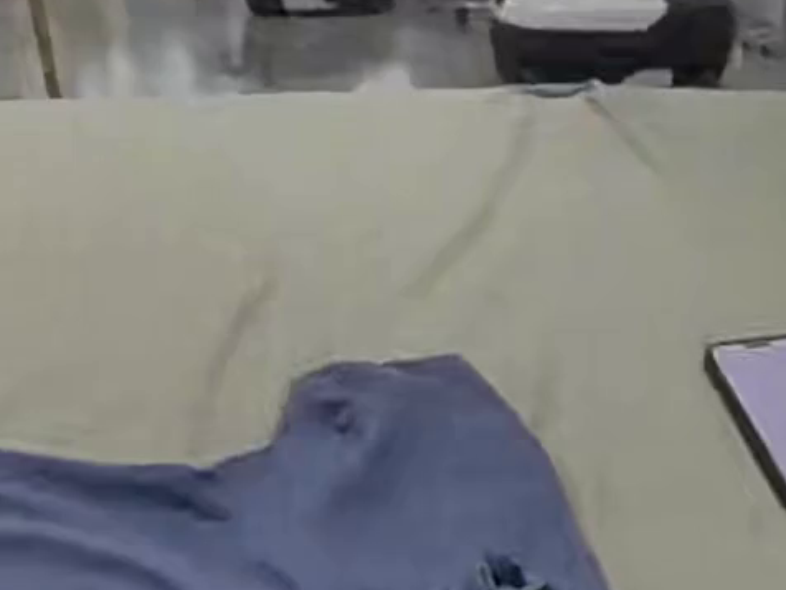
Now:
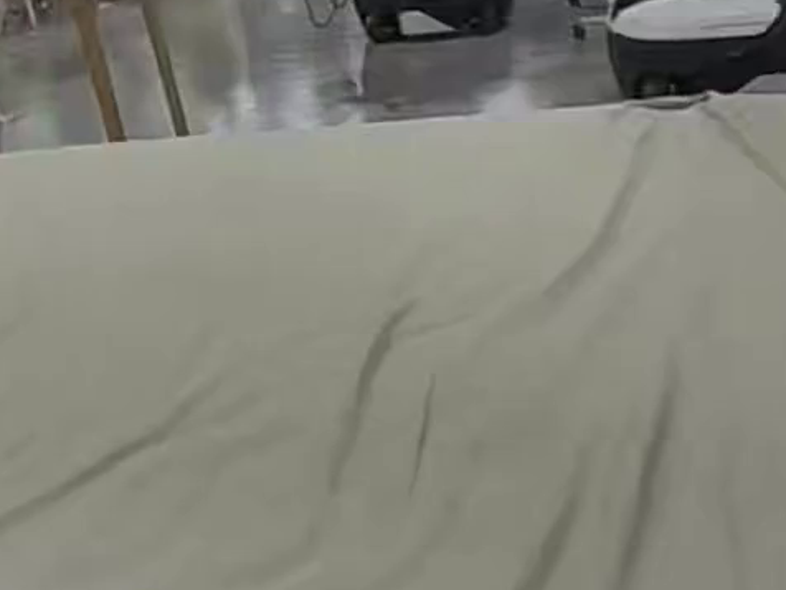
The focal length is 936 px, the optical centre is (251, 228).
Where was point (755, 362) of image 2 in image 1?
[635, 356]
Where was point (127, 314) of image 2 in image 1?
out of view
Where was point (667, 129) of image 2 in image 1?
[548, 117]
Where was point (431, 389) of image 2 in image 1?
[297, 369]
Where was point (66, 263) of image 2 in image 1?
out of view
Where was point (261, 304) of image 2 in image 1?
[123, 274]
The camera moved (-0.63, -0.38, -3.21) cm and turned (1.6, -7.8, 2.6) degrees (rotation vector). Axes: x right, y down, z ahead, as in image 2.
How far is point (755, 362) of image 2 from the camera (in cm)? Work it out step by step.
Match in image 1: (635, 356)
Lens distortion: too large to triangulate
Depth by eye ≈ 57.3 cm
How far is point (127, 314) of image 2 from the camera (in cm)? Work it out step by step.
Match in image 1: out of view, so can't triangulate
Depth by eye ≈ 81.6 cm
